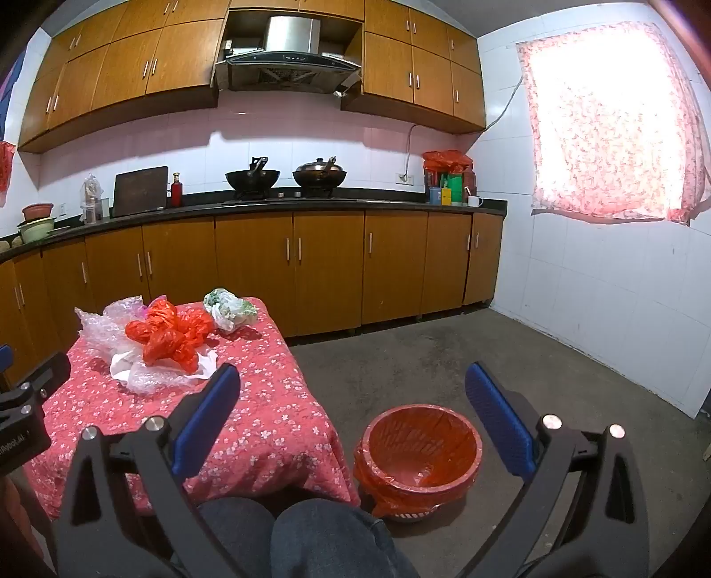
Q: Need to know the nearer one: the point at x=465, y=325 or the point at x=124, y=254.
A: point at x=124, y=254
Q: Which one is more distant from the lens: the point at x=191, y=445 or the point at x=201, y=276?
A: point at x=201, y=276
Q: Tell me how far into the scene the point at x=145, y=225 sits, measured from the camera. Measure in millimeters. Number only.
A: 990
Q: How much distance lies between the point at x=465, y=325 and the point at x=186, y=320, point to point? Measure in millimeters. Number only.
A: 1735
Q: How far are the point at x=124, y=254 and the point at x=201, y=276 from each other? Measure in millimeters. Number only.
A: 449
